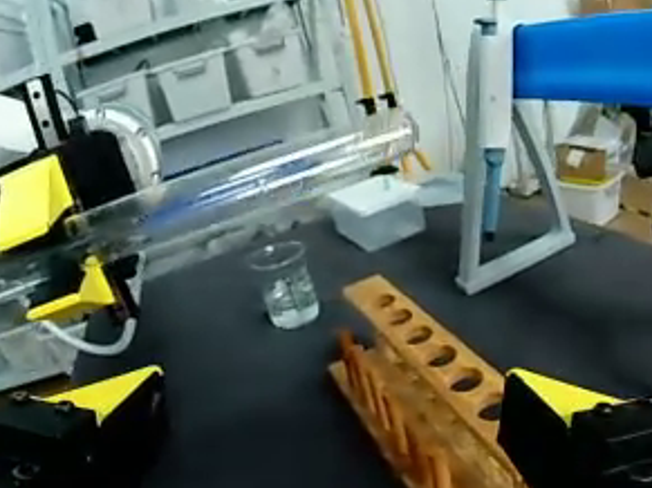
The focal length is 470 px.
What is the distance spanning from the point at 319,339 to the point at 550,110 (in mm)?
2644

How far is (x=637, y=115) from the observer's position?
8.753 ft

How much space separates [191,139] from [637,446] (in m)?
2.445

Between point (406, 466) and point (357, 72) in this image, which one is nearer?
point (406, 466)

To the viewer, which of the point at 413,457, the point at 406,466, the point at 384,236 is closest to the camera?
the point at 413,457

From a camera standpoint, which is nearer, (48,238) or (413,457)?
(48,238)

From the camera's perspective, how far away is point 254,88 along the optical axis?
179.2cm

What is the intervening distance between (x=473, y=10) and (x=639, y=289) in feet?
8.787

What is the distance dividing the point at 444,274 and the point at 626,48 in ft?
1.144

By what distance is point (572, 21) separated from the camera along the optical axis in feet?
1.003

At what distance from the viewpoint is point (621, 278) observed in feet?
1.399

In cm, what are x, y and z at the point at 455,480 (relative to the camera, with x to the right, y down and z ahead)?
(8.2, 15.4, 27.0)

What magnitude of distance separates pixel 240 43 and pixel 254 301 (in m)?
1.382

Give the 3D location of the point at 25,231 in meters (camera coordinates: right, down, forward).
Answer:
(-0.092, -0.002, 0.124)

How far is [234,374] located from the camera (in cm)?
47.3

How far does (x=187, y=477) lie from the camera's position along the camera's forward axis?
1.131 feet

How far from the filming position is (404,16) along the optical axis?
7.994 ft

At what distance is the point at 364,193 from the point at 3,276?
60.2 centimetres

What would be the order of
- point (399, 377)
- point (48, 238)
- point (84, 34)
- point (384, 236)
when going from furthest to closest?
point (84, 34), point (384, 236), point (399, 377), point (48, 238)

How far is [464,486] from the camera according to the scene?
262 mm

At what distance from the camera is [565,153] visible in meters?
2.116

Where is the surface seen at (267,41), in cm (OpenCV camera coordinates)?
(-23.1, -78.6, 171.4)

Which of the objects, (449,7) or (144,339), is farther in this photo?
(449,7)
